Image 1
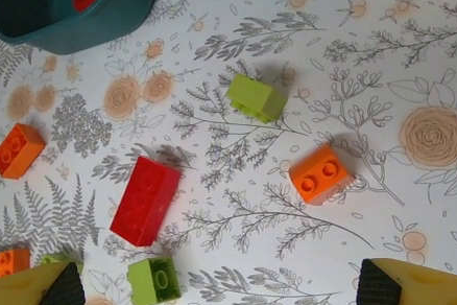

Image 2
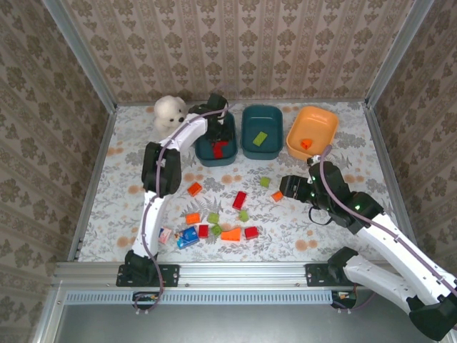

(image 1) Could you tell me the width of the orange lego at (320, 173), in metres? 0.033
